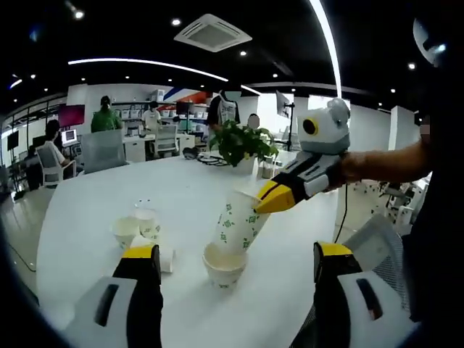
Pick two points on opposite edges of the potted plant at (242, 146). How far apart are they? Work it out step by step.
Real size ≈ 26.8 cm
Endpoints: (228, 163), (259, 128)
Size in the image = √((259 − 228)² + (163 − 128)²) = 47 px
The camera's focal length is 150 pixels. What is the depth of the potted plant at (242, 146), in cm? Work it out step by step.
Distance from the camera = focal length × real size ÷ size in the image = 150 × 26.8 ÷ 47 = 85.5 cm
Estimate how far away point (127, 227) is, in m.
0.249
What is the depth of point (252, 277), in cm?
26.6
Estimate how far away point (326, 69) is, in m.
2.976
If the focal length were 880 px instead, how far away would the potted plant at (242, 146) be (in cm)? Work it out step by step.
Distance from the camera = focal length × real size ÷ size in the image = 880 × 26.8 ÷ 47 = 501.8 cm
